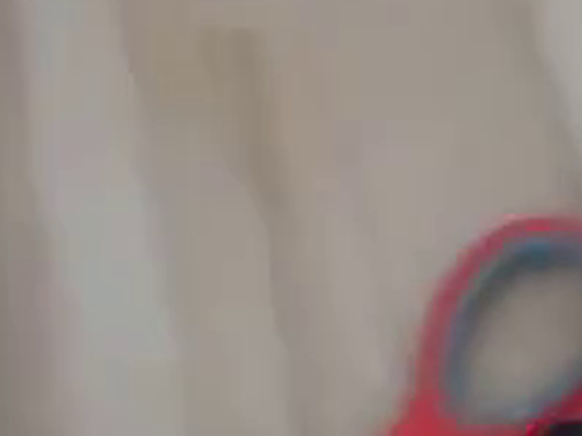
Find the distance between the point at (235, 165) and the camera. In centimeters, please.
~21.3 centimeters

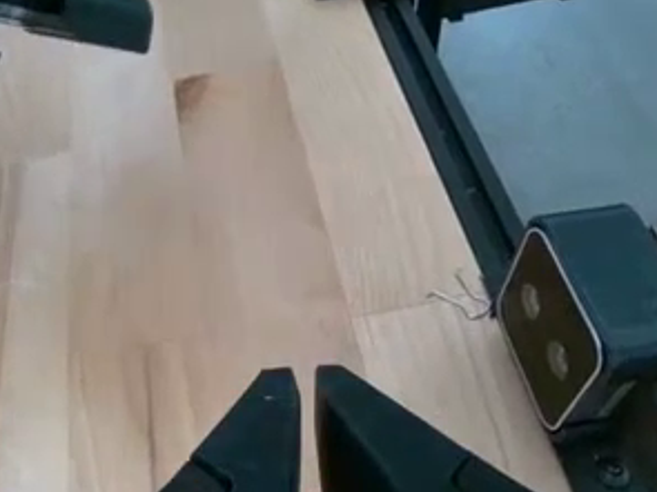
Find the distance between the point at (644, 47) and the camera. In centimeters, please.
~147.8 centimeters

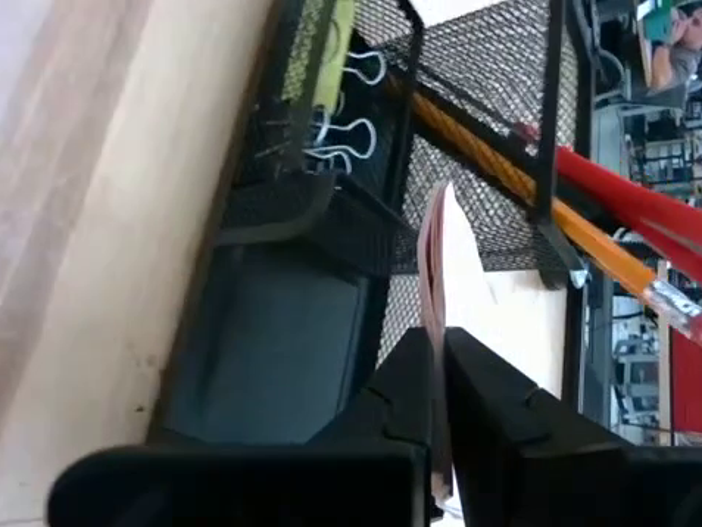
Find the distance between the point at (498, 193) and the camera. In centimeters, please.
~17.7 centimeters

